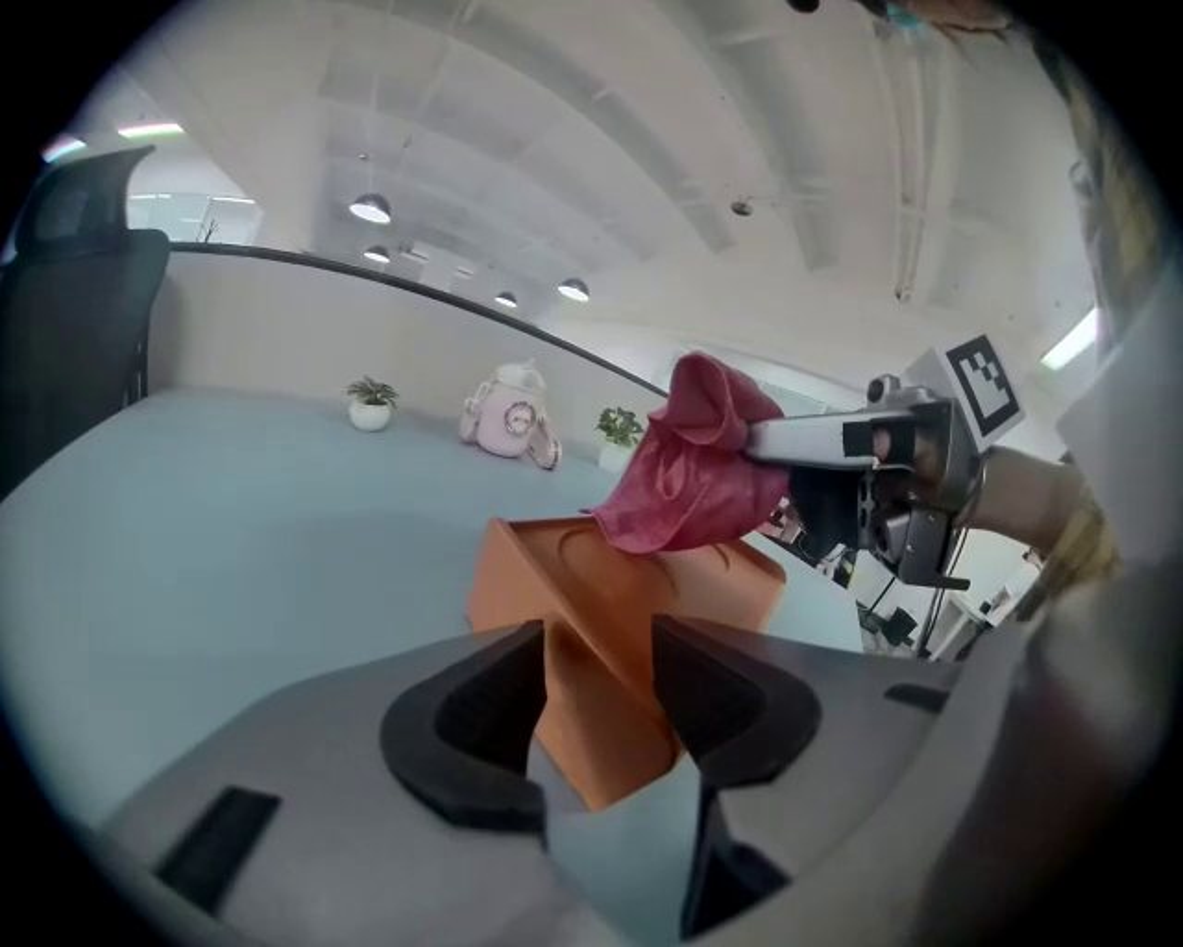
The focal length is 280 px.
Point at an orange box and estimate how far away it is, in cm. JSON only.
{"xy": [605, 731], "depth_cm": 9.1}
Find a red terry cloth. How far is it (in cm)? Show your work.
Location: (688, 491)
Edges: (643, 438), (767, 515)
Size in pixels = √((767 − 643)² + (515 − 438)²) = 146 px
Real size ≈ 9.5 cm
Depth = focal length × real size ÷ size in pixels = 280 × 9.5 ÷ 146 = 18.2 cm
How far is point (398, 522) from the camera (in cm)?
22.7
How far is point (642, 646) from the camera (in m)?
0.109
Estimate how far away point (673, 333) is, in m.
3.704
